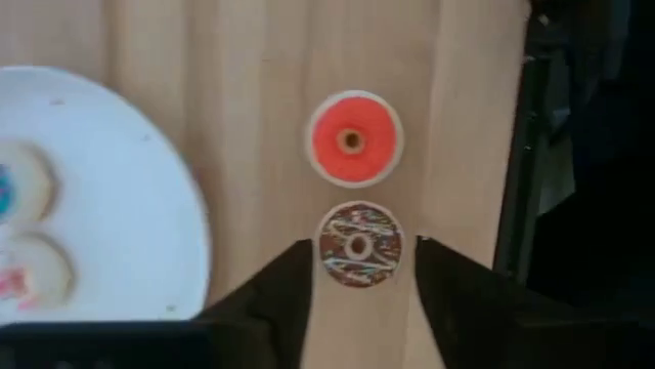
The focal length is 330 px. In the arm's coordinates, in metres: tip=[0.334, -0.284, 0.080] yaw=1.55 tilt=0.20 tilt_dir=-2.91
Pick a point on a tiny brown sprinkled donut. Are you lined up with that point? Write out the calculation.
Tiny brown sprinkled donut: at (358, 246)
Going straight down, the gripper lands at: (355, 200)
Gap right in the picture ≈ 0.001 m
Gap up in the picture ≈ -0.024 m
Picture right, in the arm's axes = (cos(yaw), sin(yaw)) = (cos(1.55), sin(1.55)) = (0.021, 1.000)
Picture up, in the arm's axes = (-sin(yaw), cos(yaw)) = (-1.000, 0.021)
Move = gap right · picture right + gap up · picture up = 0.001 · (0.021, 1.000) + (-0.024) · (-1.000, 0.021) = (0.024, 0.000) m
Target = tip + move = (0.334, -0.284) + (0.024, 0.000) = (0.358, -0.284) m
Length of the move = √(0.024² + 0.000²) = 0.024 m
Lined up (within 0.02 m)? 0.024 ≥ 0.02, so no
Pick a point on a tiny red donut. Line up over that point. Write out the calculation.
Tiny red donut: at (355, 140)
Going straight down, the gripper lands at: (355, 200)
Gap right in the picture ≈ -0.001 m
Gap up in the picture ≈ 0.033 m
Picture right, in the arm's axes = (cos(yaw), sin(yaw)) = (cos(1.55), sin(1.55)) = (0.021, 1.000)
Picture up, in the arm's axes = (-sin(yaw), cos(yaw)) = (-1.000, 0.021)
Move = gap right · picture right + gap up · picture up = -0.001 · (0.021, 1.000) + 0.033 · (-1.000, 0.021) = (-0.033, 0.000) m
Target = tip + move = (0.334, -0.284) + (-0.033, 0.000) = (0.301, -0.284) m
Length of the move = √((-0.033)² + 0.000²) = 0.033 m
Lined up to begin with (within 0.02 m)? 0.033 ≥ 0.02, so no
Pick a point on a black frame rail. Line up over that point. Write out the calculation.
Black frame rail: at (517, 174)
Going straight down, the gripper lands at: (355, 200)
Gap right in the picture ≈ 0.091 m
Gap up in the picture ≈ 0.014 m
Picture right, in the arm's axes = (cos(yaw), sin(yaw)) = (cos(1.55), sin(1.55)) = (0.021, 1.000)
Picture up, in the arm's axes = (-sin(yaw), cos(yaw)) = (-1.000, 0.021)
Move = gap right · picture right + gap up · picture up = 0.091 · (0.021, 1.000) + 0.014 · (-1.000, 0.021) = (-0.012, 0.091) m
Target = tip + move = (0.334, -0.284) + (-0.012, 0.091) = (0.322, -0.193) m
Length of the move = √((-0.012)² + 0.091²) = 0.092 m
Lined up to begin with (within 0.02 m)? 0.092 ≥ 0.02, so no
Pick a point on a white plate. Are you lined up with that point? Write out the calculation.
White plate: at (124, 185)
Going straight down, the gripper lands at: (355, 200)
Gap right in the picture ≈ -0.129 m
Gap up in the picture ≈ 0.009 m
Picture right, in the arm's axes = (cos(yaw), sin(yaw)) = (cos(1.55), sin(1.55)) = (0.021, 1.000)
Picture up, in the arm's axes = (-sin(yaw), cos(yaw)) = (-1.000, 0.021)
Move = gap right · picture right + gap up · picture up = -0.129 · (0.021, 1.000) + 0.009 · (-1.000, 0.021) = (-0.012, -0.129) m
Target = tip + move = (0.334, -0.284) + (-0.012, -0.129) = (0.322, -0.413) m
Length of the move = √((-0.012)² + (-0.129)²) = 0.130 m
Lined up (within 0.02 m)? 0.130 ≥ 0.02, so no
